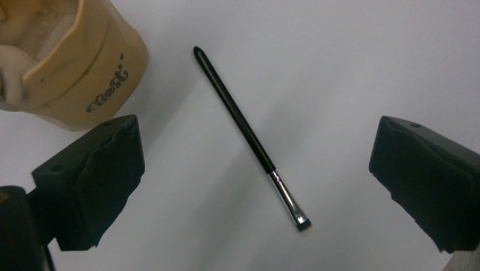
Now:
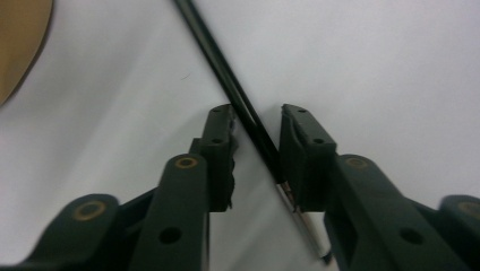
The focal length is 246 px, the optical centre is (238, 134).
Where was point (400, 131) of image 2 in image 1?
[345, 142]
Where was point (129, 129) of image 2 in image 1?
[178, 136]
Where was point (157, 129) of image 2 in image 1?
[195, 136]
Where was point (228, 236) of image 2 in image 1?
[236, 211]
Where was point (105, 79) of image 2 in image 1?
[167, 106]
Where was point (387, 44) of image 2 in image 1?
[333, 91]
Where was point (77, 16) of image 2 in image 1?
[156, 71]
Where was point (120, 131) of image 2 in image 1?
[172, 137]
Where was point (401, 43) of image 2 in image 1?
[341, 90]
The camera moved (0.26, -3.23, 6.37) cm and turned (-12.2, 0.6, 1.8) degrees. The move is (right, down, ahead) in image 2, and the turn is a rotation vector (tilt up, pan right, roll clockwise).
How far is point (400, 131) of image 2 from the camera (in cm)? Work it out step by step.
Match in image 1: (345, 142)
Lens distortion: small
With the camera's turn undone = (345, 142) rotated by (12.2, -0.6, -1.8) degrees = (343, 86)
Disparity in x = 343 − 400 = -57 px
Pixels from centre = 343 − 238 = 105 px
Depth = (focal length × move right − pixels from centre × move ahead) ÷ disparity = (246 × 0.26 − 105 × 6.37) ÷ (-57) = (63.96 − 668.85) ÷ (-57) = -604.89 ÷ (-57) = 10.6 cm
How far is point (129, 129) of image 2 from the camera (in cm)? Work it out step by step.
Match in image 1: (178, 136)
Lens distortion: small
With the camera's turn undone = (178, 136) rotated by (12.2, -0.6, -1.8) degrees = (173, 85)
Disparity in x = 173 − 129 = 44 px
Pixels from centre = 173 − 238 = -65 px
Depth = (focal length × move right − pixels from centre × move ahead) ÷ disparity = (246 × 0.26 − (-65) × 6.37) ÷ 44 = (63.96 − (-414.05)) ÷ 44 = 478.01 ÷ 44 = 10.9 cm
